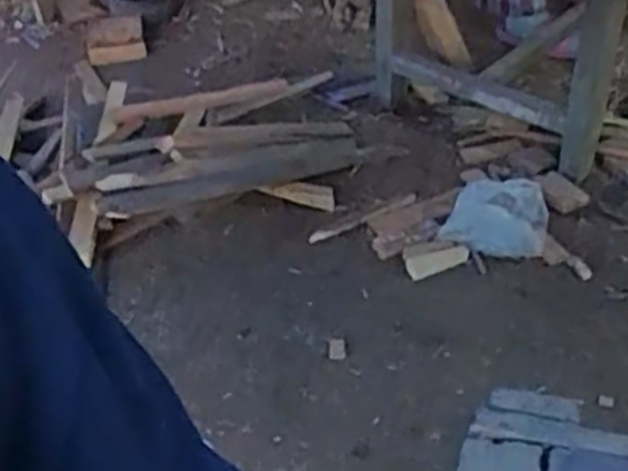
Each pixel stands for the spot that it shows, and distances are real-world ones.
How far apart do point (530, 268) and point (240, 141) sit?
68.8cm

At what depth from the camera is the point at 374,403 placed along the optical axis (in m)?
1.478

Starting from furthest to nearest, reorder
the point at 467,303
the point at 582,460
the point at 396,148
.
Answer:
the point at 396,148
the point at 467,303
the point at 582,460

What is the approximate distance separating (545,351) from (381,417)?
0.334 m

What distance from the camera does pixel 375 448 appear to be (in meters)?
1.417

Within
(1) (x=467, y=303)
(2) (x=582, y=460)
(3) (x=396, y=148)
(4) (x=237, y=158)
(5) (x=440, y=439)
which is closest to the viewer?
(2) (x=582, y=460)

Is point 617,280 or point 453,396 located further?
point 617,280

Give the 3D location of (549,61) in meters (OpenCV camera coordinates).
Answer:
(0.633, -0.468, 2.327)

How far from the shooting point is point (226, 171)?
6.171ft

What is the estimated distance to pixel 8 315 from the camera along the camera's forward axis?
0.734 feet

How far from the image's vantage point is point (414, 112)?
2169mm

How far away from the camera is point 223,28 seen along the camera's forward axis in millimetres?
2739

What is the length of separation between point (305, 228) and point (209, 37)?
3.533 ft

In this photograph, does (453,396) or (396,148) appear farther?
(396,148)

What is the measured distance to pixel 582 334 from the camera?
62.59 inches

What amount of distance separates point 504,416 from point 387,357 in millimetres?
858

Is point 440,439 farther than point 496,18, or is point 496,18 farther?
point 496,18

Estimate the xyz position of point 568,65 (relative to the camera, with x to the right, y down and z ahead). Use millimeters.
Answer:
(680, -454, 2312)

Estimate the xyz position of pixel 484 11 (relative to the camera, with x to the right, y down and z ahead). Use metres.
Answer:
(0.545, -0.713, 2.762)

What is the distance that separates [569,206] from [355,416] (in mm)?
770

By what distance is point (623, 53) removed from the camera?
2.578 metres

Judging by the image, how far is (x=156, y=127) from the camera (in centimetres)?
206.4

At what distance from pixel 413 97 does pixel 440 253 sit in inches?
22.44
